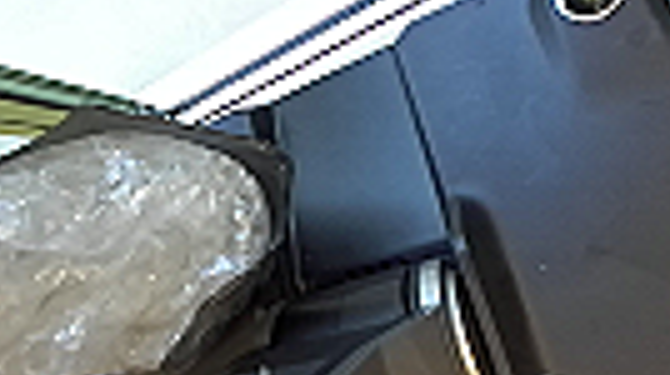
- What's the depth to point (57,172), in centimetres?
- The distance from the camera to point (57,172) is 30.0 centimetres.
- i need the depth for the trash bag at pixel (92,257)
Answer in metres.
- The trash bag at pixel (92,257) lies at roughly 0.300 metres from the camera.
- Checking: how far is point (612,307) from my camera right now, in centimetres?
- From the lens, point (612,307) is about 35.0 centimetres away.
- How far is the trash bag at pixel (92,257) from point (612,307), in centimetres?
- The estimated distance from point (612,307) to the trash bag at pixel (92,257) is 38.2 centimetres.
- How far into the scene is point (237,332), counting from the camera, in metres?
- Point (237,332) appears at a camera distance of 0.362 metres.
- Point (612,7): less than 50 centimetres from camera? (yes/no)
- yes
